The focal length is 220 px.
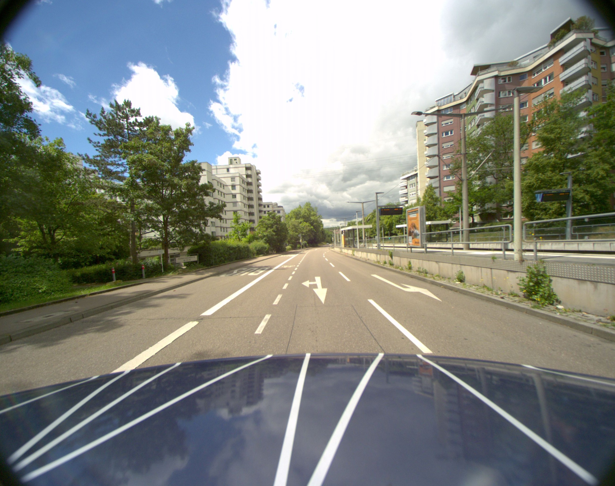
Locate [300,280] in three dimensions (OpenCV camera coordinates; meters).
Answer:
(-0.40, 1.64, 10.05)

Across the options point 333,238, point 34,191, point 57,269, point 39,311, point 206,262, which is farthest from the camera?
point 333,238

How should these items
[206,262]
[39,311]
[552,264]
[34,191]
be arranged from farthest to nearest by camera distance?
[206,262], [34,191], [39,311], [552,264]

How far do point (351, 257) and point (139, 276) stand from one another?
1841cm

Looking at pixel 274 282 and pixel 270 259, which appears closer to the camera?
pixel 274 282

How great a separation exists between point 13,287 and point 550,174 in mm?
35939

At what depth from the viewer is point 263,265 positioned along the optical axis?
1874 centimetres

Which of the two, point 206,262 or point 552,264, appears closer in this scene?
point 552,264

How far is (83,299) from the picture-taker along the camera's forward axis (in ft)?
23.1

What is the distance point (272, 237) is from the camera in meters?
37.1

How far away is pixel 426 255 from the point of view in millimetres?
9322

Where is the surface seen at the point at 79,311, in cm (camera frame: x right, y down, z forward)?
(-631, 181, 594)

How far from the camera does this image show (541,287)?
14.9ft

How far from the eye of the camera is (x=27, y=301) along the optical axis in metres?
7.02

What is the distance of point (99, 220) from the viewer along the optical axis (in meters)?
20.3

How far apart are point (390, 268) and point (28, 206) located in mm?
17770

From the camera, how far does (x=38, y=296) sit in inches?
288

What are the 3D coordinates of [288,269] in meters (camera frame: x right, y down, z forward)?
(-1.37, 1.66, 14.83)

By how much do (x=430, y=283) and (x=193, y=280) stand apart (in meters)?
10.6

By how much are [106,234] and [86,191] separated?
6059 mm

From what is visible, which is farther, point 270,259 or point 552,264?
point 270,259

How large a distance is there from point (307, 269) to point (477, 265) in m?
9.79

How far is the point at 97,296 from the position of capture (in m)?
7.50
